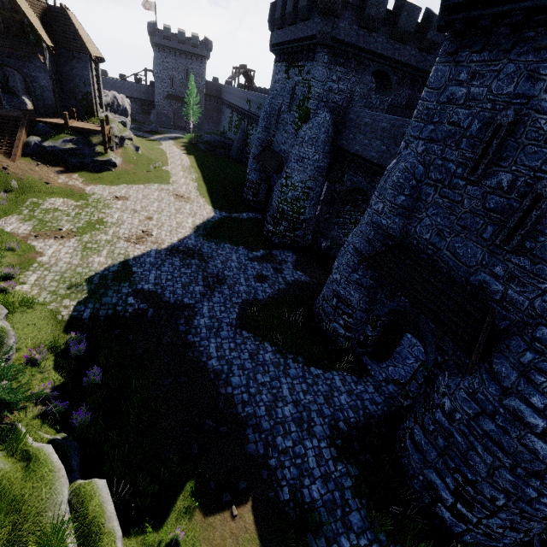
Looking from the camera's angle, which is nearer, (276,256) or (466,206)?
(466,206)

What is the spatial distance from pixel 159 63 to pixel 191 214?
161 feet

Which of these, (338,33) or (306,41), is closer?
(338,33)

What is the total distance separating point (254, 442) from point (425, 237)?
33.7 feet

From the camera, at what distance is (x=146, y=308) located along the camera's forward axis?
14242 millimetres

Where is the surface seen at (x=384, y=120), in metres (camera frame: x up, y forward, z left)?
(9.29, 16.56, -6.70)

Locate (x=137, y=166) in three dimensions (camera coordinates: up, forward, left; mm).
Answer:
(12495, 31859, 15880)

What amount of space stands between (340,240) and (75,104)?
31.7m

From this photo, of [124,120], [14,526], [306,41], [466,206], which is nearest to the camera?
[14,526]

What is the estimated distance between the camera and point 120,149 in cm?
3148

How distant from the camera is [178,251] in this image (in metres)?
19.1

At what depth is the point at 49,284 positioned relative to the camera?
13.9 meters

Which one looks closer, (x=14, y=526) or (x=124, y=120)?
(x=14, y=526)

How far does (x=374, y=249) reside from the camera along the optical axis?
12.8m

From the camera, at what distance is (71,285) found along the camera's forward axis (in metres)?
14.2

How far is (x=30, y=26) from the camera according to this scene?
2345 cm

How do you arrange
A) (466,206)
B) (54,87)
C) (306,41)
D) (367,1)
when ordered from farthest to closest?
(54,87) > (306,41) > (367,1) > (466,206)

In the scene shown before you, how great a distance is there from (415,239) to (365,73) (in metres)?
15.0

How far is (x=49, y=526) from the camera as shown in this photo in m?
5.31

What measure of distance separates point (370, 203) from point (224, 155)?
41157 millimetres

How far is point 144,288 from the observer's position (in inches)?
598

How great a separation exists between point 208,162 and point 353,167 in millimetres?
28246

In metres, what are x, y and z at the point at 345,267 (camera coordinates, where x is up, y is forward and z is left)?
(0.29, 14.13, -3.73)
